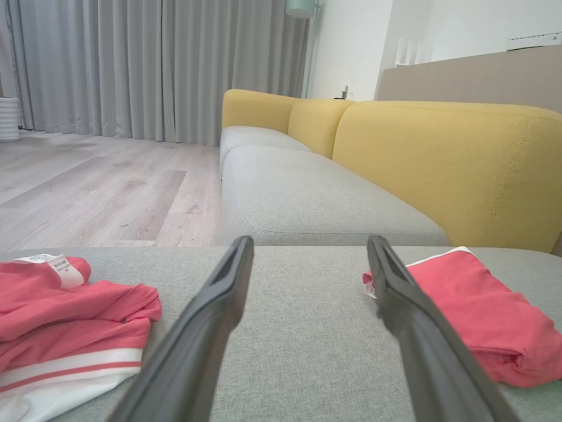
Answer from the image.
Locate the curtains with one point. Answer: <110, 65>
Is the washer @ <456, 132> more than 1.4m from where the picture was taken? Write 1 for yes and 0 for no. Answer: Not in this picture
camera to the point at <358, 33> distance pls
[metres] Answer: 2.10
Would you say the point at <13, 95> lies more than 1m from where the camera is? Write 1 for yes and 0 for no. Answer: 1
